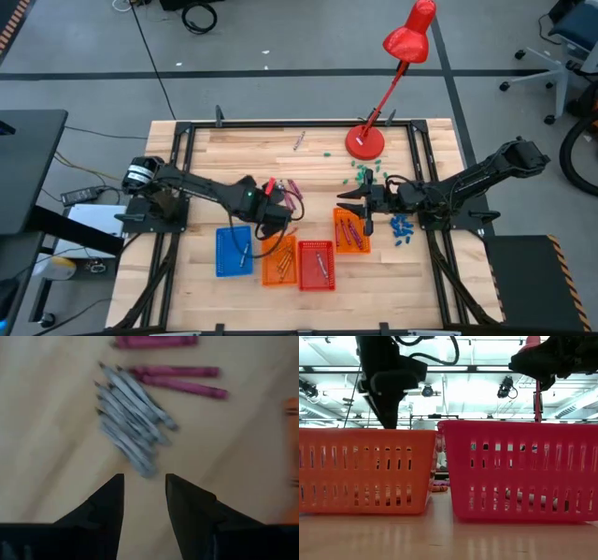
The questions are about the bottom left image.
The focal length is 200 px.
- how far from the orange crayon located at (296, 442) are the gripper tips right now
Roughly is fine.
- The distance from the fingertips to the orange crayon located at (296, 442) is 6 in.
